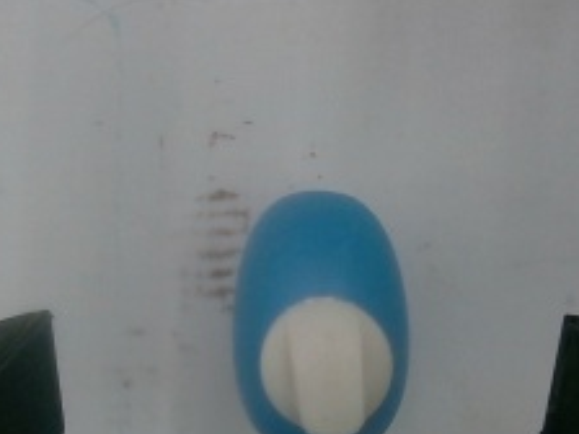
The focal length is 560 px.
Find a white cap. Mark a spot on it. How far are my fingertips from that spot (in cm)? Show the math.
Where the fingertips would meet: pixel (294, 334), depth ~ 11.4 cm
White cap: pixel (326, 357), depth ~ 13.5 cm
Ahead = object depth - fingertip depth = 13.5 - 11.4 = 2.1 cm
Right of the fingertips ~ 1.0 cm
Down from the fingertips ~ 0.7 cm
Straight-line distance = sqrt(ahead**2 + right**2 + down**2) = sqrt(2.1**2 + 1.0**2 + 0.7**2) = 2.4 cm
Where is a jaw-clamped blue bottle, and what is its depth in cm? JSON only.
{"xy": [319, 298], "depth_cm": 14.5}
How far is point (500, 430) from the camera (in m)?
0.322
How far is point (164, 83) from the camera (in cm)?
32.6
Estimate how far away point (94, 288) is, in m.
0.336
